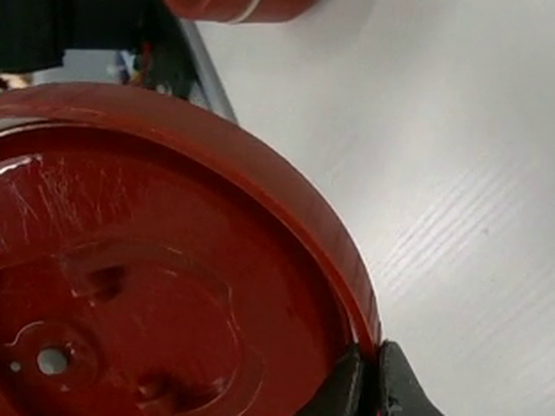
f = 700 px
Q1. how about the spot at x=495, y=229, is it farther than 200 millimeters from the camera
(yes/no)
A1. Yes

Q2. How far away does the spot at x=2, y=36 sit from the point where this was shot? In millimeters, please. Roughly is fine.
A2. 538 millimeters

Q3. Let me know the depth of the spot at x=148, y=307. In millimeters, please. Roughly is fine.
A3. 151 millimeters

Q4. depth of the spot at x=132, y=59
In millimeters, please. Roughly is fine.
A4. 675 millimeters

